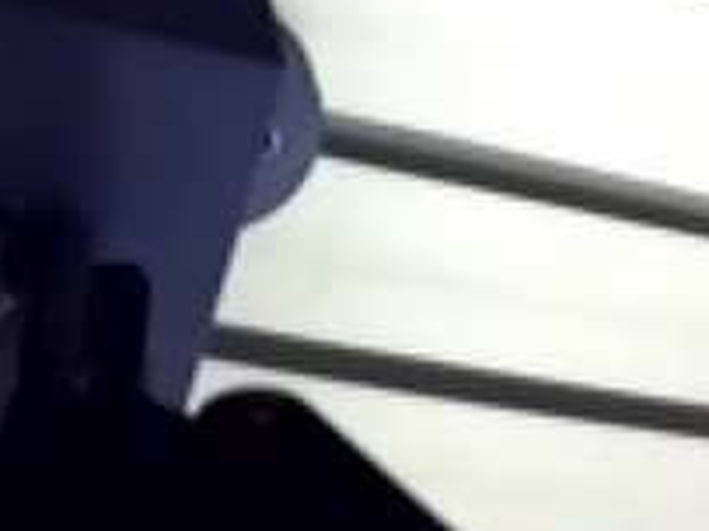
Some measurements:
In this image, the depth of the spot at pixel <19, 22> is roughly 16.1 centimetres.
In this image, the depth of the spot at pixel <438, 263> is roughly 27.1 centimetres.
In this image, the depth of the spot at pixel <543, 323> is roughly 28.3 centimetres.
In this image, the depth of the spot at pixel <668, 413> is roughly 30.7 centimetres.
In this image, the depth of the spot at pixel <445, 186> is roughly 26.3 centimetres.
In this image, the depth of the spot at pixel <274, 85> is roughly 17.0 centimetres.
